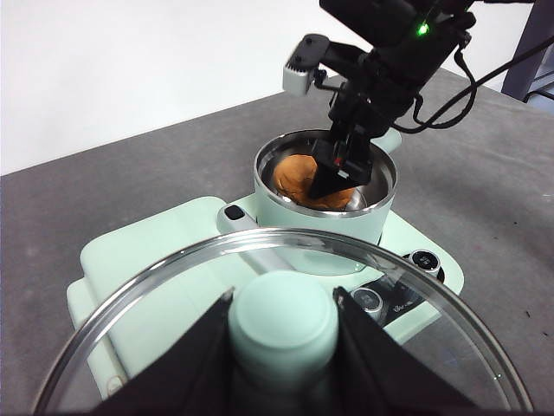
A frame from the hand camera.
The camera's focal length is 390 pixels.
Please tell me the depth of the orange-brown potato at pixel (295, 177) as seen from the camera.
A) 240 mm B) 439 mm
B) 439 mm
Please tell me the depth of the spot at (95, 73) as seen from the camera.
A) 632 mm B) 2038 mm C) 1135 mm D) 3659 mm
A) 632 mm
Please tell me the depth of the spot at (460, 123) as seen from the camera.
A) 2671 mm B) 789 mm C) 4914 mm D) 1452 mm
B) 789 mm
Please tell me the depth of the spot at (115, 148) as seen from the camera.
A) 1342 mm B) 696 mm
B) 696 mm
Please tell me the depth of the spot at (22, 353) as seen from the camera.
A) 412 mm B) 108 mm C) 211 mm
A) 412 mm
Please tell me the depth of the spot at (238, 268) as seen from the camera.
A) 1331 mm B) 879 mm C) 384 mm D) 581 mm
C) 384 mm
